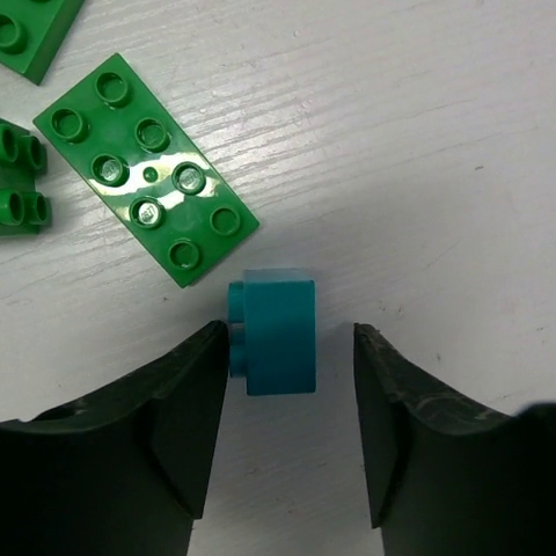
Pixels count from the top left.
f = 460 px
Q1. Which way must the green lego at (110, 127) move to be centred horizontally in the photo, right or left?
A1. Right.

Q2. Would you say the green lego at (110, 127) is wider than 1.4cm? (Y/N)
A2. Y.

